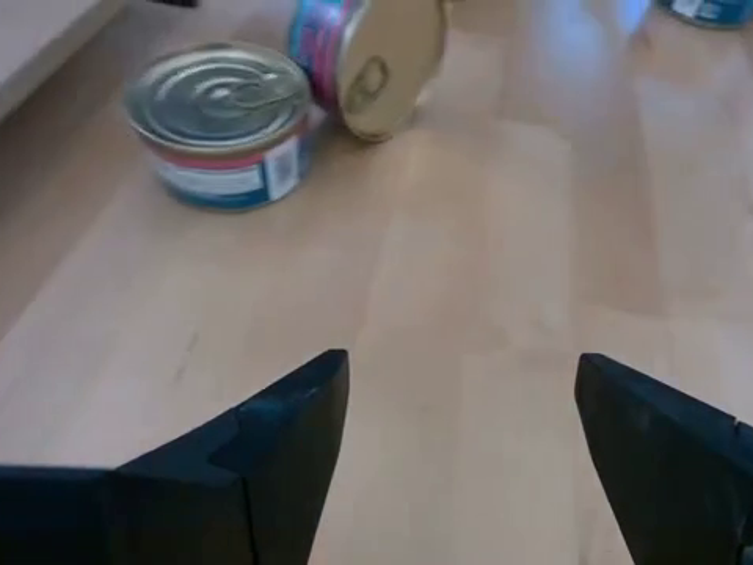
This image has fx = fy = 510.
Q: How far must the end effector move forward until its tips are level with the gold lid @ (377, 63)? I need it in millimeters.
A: Close to 181 mm.
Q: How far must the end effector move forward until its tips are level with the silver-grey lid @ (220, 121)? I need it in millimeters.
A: Close to 141 mm.
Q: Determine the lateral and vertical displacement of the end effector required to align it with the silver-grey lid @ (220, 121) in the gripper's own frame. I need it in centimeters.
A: Shift 9.4 cm left and 4.9 cm up.
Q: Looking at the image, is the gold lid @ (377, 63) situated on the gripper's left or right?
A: Left, I think.
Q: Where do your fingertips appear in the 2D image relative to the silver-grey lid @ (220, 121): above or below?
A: The fingertips appear below the silver-grey lid @ (220, 121) in the 2D image.
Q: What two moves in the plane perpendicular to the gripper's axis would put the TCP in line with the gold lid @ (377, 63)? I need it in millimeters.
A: You'd move 26 mm left and 75 mm up.
